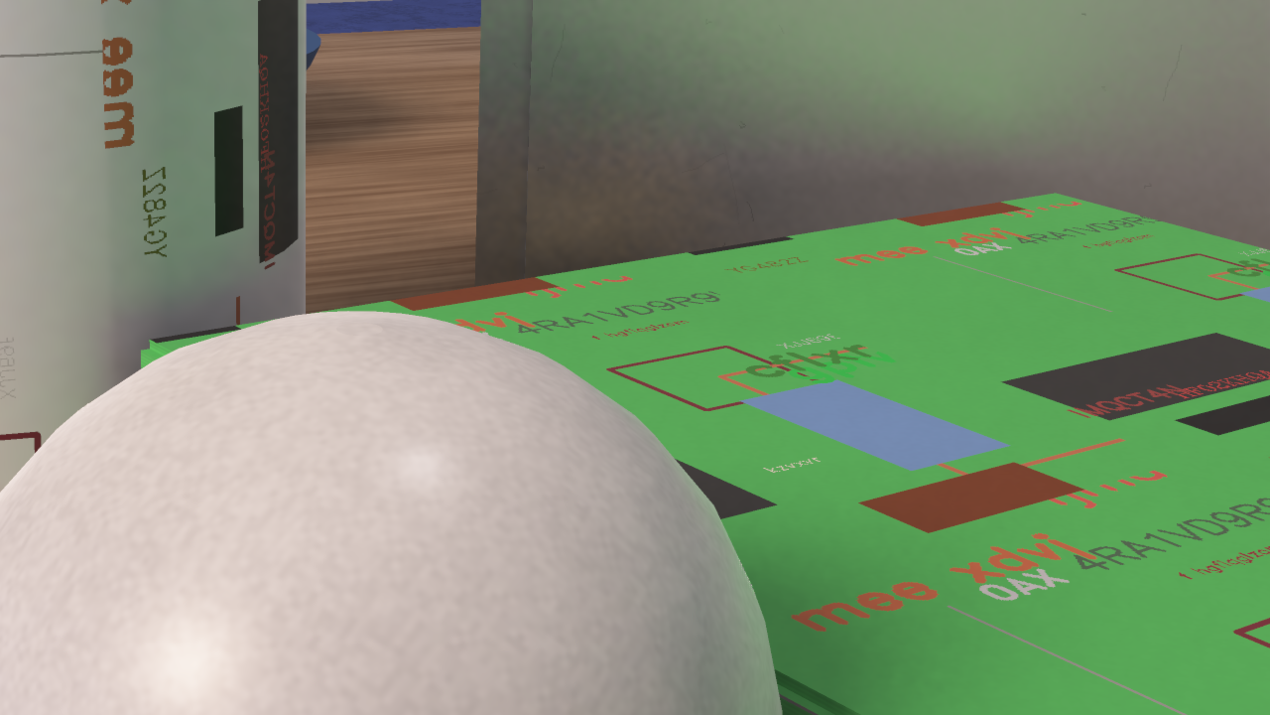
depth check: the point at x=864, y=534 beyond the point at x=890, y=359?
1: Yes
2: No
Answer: 2
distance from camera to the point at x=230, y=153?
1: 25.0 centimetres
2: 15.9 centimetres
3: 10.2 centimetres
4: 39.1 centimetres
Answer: 1
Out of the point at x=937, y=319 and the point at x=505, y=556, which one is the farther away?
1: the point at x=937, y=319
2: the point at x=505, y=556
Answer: 1
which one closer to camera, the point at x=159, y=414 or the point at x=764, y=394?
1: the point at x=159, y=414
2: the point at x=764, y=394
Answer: 1
